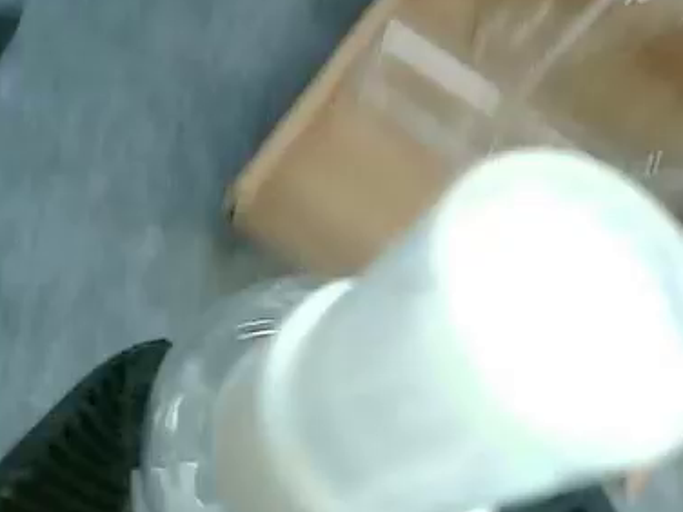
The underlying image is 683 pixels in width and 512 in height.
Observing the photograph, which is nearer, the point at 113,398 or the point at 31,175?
the point at 113,398

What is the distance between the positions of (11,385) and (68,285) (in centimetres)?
3.5

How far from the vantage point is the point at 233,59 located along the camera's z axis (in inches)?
10.90

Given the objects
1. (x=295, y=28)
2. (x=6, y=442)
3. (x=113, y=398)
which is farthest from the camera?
(x=295, y=28)

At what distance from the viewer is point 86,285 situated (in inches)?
10.37

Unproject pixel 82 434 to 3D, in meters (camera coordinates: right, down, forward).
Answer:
(-0.031, 0.022, 0.101)

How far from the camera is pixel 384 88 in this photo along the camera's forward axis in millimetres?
283

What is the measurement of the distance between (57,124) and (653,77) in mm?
212

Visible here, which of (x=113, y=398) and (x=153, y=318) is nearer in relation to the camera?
(x=113, y=398)

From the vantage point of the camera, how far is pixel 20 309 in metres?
0.259

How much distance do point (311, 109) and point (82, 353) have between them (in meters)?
0.107

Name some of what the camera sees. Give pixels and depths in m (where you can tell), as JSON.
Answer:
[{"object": "clear bottle", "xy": [257, 445]}, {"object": "box", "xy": [347, 164], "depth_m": 0.279}]

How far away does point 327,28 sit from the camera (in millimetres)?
284

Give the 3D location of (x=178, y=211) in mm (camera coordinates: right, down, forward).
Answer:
(-54, -15, 270)

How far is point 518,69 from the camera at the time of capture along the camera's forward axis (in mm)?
292

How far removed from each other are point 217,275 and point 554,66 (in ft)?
0.466

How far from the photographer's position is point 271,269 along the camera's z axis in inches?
10.81

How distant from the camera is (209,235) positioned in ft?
0.891
